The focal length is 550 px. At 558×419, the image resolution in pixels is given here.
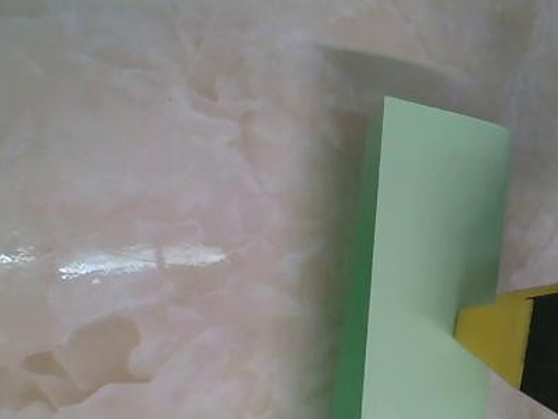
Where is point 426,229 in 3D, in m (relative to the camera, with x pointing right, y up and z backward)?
(0.062, -0.008, -0.231)

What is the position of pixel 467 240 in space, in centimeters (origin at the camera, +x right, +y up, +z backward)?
(8.2, -1.4, -24.1)

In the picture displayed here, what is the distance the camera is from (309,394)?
25.0 centimetres

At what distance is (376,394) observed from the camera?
0.219 m

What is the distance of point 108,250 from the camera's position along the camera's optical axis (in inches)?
7.53

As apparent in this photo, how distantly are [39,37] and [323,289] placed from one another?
15.5 cm

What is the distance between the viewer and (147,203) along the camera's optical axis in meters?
0.201

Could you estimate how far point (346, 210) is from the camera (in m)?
0.267

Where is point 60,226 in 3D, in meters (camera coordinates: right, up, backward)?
(-0.072, -0.006, -0.181)

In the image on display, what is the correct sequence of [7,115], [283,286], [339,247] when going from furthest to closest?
[339,247] → [283,286] → [7,115]

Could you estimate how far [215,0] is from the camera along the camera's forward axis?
0.222 meters

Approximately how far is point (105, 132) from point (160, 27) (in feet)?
0.150

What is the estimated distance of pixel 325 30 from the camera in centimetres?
26.0

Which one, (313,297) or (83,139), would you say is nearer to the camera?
(83,139)

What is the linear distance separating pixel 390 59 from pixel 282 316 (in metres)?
0.144

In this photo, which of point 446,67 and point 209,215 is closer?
point 209,215

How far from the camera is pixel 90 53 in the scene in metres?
0.189

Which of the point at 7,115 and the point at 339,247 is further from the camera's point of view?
the point at 339,247

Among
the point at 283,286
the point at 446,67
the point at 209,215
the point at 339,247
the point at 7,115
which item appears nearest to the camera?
the point at 7,115

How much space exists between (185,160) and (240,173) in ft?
0.084

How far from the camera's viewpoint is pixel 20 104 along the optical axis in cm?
17.4

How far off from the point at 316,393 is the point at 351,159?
11.2cm

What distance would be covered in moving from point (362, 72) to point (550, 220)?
21.4 centimetres
